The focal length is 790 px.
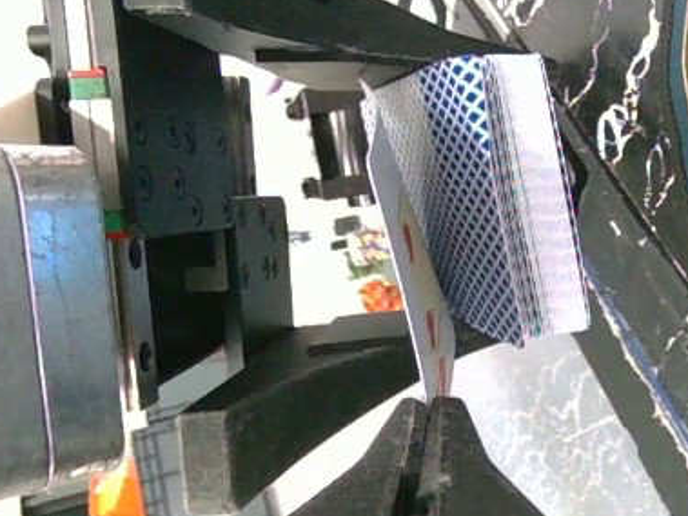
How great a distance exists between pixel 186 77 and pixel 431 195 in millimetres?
65

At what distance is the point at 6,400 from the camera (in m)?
0.094

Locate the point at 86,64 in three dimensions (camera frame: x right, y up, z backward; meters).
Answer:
(-0.044, 0.034, -0.150)

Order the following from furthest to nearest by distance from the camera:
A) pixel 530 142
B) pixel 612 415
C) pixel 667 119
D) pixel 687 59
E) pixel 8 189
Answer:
pixel 612 415 > pixel 667 119 > pixel 687 59 > pixel 530 142 > pixel 8 189

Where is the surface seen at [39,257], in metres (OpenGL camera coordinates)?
(-0.034, 0.000, -0.096)

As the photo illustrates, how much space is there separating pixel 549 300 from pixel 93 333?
104 millimetres

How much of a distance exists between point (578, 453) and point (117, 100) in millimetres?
479

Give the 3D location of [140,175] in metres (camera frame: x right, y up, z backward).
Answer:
(-0.035, 0.014, -0.149)

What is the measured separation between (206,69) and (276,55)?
0.050 feet

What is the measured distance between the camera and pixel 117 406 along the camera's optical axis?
102 millimetres

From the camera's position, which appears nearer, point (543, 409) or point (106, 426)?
point (106, 426)

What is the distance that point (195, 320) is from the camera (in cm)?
19.7

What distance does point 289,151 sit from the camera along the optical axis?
50.6cm

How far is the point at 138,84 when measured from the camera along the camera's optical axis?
0.150 metres

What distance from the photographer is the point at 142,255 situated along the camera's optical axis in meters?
0.160

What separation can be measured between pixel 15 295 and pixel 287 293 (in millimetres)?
141

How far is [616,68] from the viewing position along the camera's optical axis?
40.1 centimetres

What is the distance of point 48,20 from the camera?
0.157 m

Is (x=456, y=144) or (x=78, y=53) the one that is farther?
(x=456, y=144)

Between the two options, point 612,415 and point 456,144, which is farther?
point 612,415

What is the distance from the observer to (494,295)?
0.180m

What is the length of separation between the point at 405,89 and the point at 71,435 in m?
0.127

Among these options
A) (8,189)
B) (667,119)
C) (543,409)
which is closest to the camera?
(8,189)
